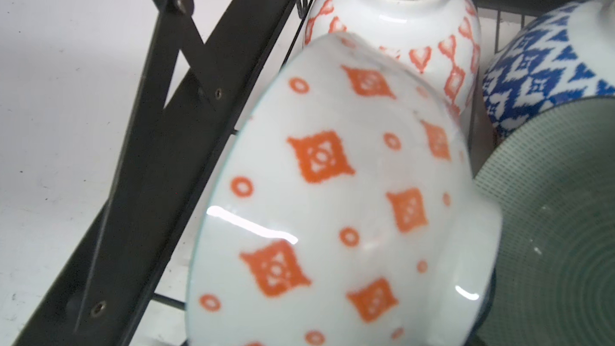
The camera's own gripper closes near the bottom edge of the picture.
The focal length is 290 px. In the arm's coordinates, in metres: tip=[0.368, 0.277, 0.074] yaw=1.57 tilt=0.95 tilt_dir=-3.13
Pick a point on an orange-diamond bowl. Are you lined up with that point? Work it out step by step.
Orange-diamond bowl: pixel (324, 228)
Spot straight below the gripper: (333, 336)
Gap right in the picture: about -0.002 m
Gap up in the picture: about 0.019 m
Picture right, in the arm's axes = (cos(yaw), sin(yaw)) = (cos(1.57), sin(1.57)) = (0.001, 1.000)
Picture up, in the arm's axes = (-sin(yaw), cos(yaw)) = (-1.000, 0.001)
Move = gap right * picture right + gap up * picture up = -0.002 * (0.001, 1.000) + 0.019 * (-1.000, 0.001) = (-0.019, -0.002) m
Goal = tip + move = (0.368, 0.277) + (-0.019, -0.002) = (0.349, 0.275) m
Length of the move = sqrt((-0.019)^2 + (-0.002)^2) = 0.019 m
Lined up (within 0.02 m)? 0.019 < 0.02, so yes
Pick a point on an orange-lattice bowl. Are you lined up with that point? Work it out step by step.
Orange-lattice bowl: pixel (403, 5)
Spot straight below the gripper: (333, 336)
Gap right in the picture: about 0.033 m
Gap up in the picture: about 0.130 m
Picture right, in the arm's axes = (cos(yaw), sin(yaw)) = (cos(1.57), sin(1.57)) = (0.001, 1.000)
Picture up, in the arm's axes = (-sin(yaw), cos(yaw)) = (-1.000, 0.001)
Move = gap right * picture right + gap up * picture up = 0.033 * (0.001, 1.000) + 0.130 * (-1.000, 0.001) = (-0.130, 0.033) m
Goal = tip + move = (0.368, 0.277) + (-0.130, 0.033) = (0.238, 0.310) m
Length of the move = sqrt((-0.130)^2 + 0.033^2) = 0.134 m
Lined up (within 0.02 m)? 0.134 >= 0.02, so no
